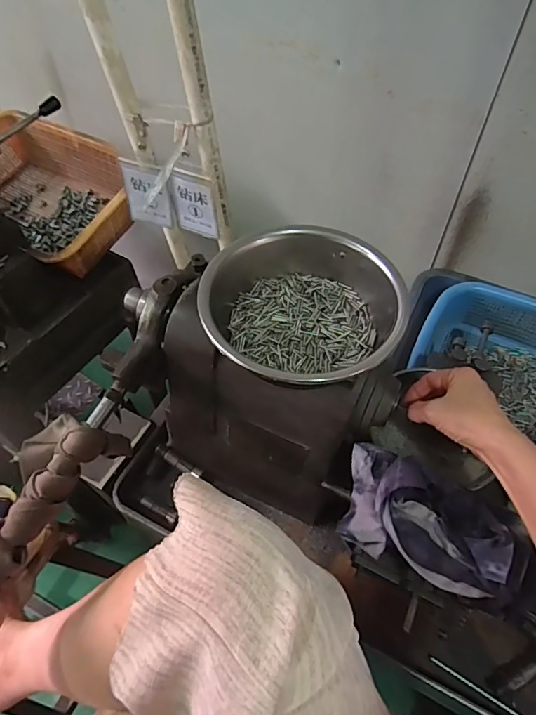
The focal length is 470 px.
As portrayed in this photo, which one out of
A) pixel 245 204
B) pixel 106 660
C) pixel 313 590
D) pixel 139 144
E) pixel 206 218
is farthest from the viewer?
pixel 245 204

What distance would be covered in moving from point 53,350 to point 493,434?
71.8 centimetres

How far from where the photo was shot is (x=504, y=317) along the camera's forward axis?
2.337 feet

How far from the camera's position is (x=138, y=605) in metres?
0.365

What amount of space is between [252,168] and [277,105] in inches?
4.76

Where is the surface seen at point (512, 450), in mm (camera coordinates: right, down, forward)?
(189, 72, 364)

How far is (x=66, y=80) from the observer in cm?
105.3

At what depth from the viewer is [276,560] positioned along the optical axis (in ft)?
1.107

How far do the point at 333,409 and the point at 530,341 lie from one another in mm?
440

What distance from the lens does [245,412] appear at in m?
0.521

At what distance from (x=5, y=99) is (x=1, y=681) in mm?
1255

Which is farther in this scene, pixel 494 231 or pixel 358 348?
pixel 494 231

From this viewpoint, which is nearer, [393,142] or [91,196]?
[393,142]

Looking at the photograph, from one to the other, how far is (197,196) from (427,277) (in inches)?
14.23

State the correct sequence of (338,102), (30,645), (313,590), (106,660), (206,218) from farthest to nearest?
(338,102) > (206,218) > (30,645) > (106,660) > (313,590)

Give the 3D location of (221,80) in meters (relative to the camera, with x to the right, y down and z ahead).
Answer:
(-0.079, -0.469, 0.797)

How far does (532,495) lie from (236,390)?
0.285 m

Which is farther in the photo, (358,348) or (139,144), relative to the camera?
(139,144)

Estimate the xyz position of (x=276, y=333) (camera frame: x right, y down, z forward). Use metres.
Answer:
(0.008, -0.022, 0.447)

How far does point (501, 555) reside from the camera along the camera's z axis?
1.214 ft

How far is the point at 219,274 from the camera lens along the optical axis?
43.7 cm

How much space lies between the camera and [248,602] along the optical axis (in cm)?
32.0

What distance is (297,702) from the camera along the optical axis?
30.8 cm
